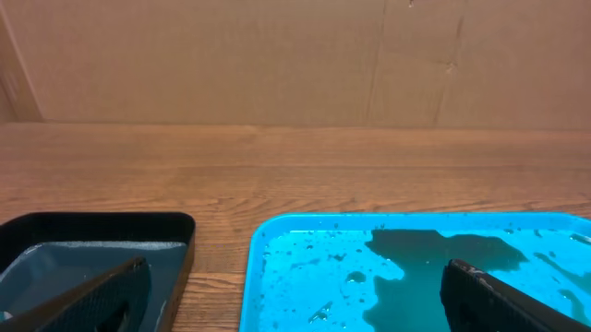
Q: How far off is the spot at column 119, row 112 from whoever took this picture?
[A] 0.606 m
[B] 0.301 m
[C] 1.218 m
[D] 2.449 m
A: [A] 0.606 m
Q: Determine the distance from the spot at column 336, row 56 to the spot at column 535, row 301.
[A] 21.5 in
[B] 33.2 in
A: [A] 21.5 in
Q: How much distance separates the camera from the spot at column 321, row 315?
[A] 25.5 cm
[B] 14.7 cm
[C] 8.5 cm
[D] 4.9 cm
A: [A] 25.5 cm
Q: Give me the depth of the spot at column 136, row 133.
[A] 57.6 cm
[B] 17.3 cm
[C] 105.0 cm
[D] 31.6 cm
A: [A] 57.6 cm
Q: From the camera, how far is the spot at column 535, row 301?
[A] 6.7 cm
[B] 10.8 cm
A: [A] 6.7 cm
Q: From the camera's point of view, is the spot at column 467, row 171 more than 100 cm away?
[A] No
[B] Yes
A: [A] No
